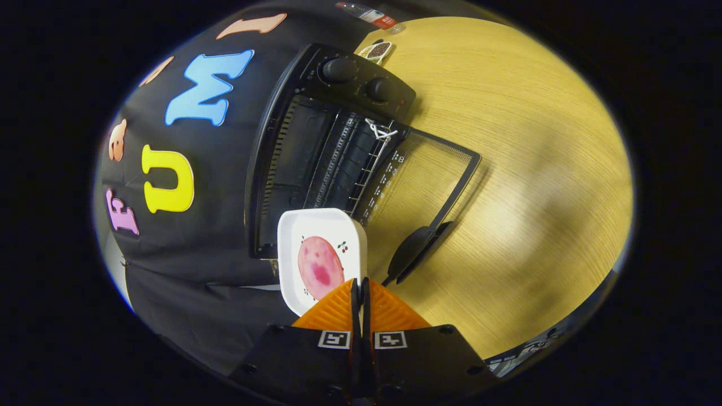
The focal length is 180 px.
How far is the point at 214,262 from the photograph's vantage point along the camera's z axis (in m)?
0.684

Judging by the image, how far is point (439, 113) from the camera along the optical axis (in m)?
0.202

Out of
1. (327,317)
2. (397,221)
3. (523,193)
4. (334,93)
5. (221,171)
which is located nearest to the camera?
(327,317)

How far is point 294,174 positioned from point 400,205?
0.323 metres

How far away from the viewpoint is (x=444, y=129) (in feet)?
0.655

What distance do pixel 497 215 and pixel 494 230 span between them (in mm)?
18

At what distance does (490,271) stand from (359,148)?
27.4 cm

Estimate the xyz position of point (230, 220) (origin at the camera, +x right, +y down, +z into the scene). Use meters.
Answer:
(-0.573, 0.048, 0.635)

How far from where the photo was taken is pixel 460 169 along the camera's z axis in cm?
18.8

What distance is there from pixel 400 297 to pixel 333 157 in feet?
0.990

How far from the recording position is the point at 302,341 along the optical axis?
0.054 m

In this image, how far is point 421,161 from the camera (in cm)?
22.7

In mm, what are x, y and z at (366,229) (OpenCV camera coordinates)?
(1, 36, 300)

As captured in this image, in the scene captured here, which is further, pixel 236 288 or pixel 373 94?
pixel 236 288

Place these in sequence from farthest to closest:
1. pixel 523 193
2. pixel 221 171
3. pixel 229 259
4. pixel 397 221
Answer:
pixel 229 259 → pixel 221 171 → pixel 397 221 → pixel 523 193

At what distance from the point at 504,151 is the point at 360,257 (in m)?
0.189

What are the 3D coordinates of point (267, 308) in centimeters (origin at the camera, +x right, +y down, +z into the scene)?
(-52.1, 59.6, 74.1)

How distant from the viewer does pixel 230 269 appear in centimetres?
75.6

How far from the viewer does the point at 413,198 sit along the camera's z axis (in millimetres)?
236

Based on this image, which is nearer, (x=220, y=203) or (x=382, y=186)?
(x=382, y=186)

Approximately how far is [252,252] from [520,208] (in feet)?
1.168

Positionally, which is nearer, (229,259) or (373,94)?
(373,94)

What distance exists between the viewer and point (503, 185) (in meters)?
0.151
